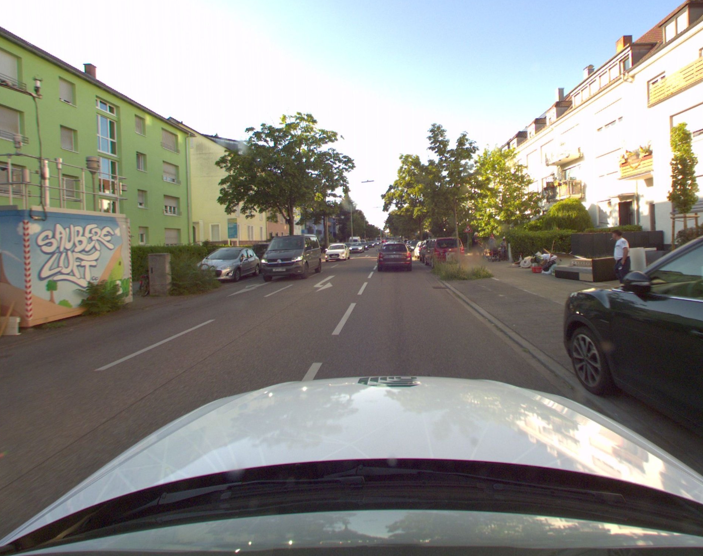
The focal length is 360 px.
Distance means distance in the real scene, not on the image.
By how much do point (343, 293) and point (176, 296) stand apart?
5827mm

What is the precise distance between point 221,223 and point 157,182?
13.3 meters

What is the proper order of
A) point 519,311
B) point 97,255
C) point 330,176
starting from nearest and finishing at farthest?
point 519,311, point 97,255, point 330,176

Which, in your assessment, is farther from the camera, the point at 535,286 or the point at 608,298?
the point at 535,286

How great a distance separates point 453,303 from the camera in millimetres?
8691

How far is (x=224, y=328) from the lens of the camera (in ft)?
22.6

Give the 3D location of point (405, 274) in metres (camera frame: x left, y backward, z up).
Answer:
(-2.51, -16.29, 0.18)

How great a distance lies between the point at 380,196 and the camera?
3428cm

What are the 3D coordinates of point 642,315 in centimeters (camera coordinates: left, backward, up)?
(-219, -257, -28)

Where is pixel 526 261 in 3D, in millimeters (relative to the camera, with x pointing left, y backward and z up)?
(-7980, -15723, 753)

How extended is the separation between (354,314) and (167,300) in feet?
22.2

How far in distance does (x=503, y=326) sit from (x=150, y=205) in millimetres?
29668

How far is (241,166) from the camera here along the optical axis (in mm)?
23119

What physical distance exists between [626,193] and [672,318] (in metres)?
22.2

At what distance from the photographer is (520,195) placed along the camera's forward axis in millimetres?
27229

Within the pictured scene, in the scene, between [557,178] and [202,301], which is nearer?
[202,301]

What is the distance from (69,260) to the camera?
339 inches

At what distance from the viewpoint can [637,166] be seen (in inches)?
668

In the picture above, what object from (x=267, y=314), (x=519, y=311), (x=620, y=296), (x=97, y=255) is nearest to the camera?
(x=620, y=296)

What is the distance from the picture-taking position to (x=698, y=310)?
2.16 metres

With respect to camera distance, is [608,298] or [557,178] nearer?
[608,298]

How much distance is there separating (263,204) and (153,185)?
406 inches

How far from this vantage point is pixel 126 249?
10292mm
